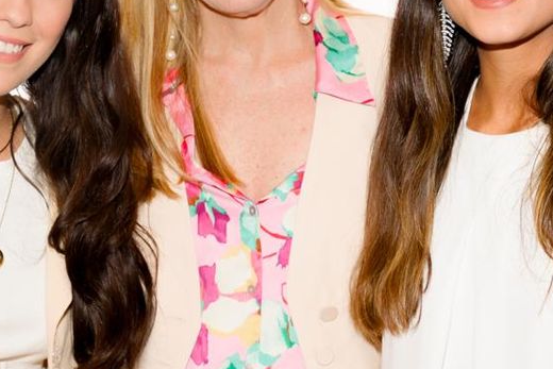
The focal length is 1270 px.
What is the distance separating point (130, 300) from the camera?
6.65ft

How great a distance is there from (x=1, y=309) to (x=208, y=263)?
1.12ft

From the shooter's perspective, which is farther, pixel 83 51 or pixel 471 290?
pixel 83 51

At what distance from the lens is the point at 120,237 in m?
2.03

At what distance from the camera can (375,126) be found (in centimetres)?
210

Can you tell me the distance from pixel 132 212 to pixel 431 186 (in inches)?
20.0

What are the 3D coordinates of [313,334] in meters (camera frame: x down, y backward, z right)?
(0.24, -2.01, 0.06)

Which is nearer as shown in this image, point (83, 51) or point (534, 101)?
point (534, 101)

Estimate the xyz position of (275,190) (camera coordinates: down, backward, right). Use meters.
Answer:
(0.01, -2.09, 0.00)

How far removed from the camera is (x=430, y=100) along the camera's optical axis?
1897mm

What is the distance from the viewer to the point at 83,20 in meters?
2.10

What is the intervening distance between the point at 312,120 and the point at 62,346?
57 cm

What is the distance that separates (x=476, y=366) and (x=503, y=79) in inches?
16.3

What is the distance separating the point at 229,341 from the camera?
204cm

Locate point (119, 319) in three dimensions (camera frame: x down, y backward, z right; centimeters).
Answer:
(22, -202, -25)

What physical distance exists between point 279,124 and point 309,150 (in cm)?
13

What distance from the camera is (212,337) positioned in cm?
204

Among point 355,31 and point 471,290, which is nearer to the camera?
point 471,290

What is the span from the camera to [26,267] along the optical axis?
1987mm

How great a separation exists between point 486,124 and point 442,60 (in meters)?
0.12

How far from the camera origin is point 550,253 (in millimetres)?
1709
